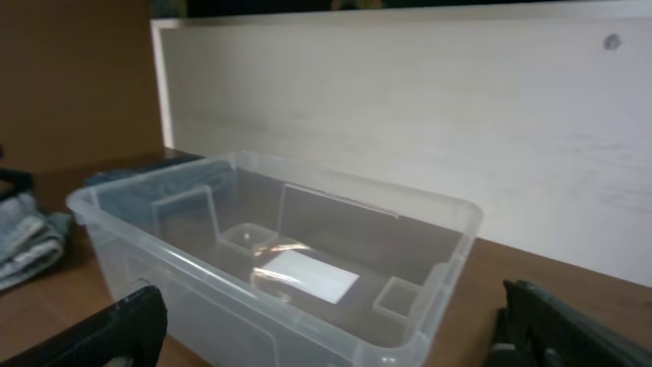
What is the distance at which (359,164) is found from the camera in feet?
2.318

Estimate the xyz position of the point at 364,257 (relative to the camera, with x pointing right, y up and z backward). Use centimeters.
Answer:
(6.0, -10.9, -48.1)

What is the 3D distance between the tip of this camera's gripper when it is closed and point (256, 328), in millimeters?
169

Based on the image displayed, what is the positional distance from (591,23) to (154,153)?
104.6 centimetres

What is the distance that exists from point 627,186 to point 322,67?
551 millimetres

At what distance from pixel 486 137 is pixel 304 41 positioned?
415 millimetres

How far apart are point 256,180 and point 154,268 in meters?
0.275

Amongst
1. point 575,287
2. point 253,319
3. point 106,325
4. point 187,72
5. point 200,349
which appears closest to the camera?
point 106,325

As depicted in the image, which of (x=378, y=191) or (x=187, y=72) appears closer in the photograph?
(x=378, y=191)

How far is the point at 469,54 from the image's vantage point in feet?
1.766

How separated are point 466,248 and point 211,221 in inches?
15.01

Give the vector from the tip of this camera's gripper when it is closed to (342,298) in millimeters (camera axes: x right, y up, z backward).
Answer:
(25, -112, -323)

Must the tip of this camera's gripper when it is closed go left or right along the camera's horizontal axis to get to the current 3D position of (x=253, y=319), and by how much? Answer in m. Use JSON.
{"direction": "left", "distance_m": 0.050}

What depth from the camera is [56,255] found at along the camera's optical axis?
1.485 ft

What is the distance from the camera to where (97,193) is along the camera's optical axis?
37.3cm

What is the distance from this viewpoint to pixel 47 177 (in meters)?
0.754

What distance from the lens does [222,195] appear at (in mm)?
539

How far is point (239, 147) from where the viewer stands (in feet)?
2.942

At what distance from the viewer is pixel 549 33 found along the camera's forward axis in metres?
0.474

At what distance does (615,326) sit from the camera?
40.0cm

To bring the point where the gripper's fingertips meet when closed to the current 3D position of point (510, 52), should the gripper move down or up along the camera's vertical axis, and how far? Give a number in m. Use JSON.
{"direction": "up", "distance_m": 0.235}

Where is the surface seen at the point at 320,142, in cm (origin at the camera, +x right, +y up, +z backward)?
(-0.6, 9.0, -74.7)

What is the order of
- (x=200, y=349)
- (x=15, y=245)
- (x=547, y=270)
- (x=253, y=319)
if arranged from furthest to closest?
(x=547, y=270), (x=15, y=245), (x=200, y=349), (x=253, y=319)

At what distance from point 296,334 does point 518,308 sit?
6.44 inches

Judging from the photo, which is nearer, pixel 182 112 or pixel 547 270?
pixel 547 270

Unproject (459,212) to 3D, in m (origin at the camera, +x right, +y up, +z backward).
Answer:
(0.161, -0.036, -0.388)

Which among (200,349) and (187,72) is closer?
(200,349)
